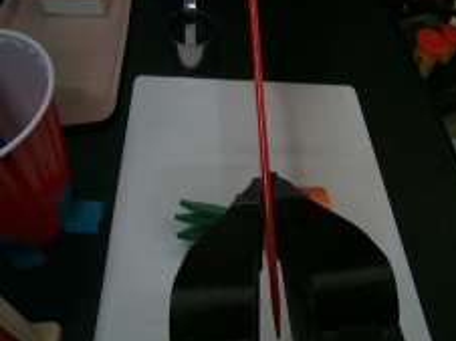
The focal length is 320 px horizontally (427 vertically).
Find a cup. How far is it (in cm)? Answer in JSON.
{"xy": [190, 33], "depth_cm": 41.5}
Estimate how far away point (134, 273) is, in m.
0.275
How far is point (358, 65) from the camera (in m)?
0.455
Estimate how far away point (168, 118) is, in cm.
36.2
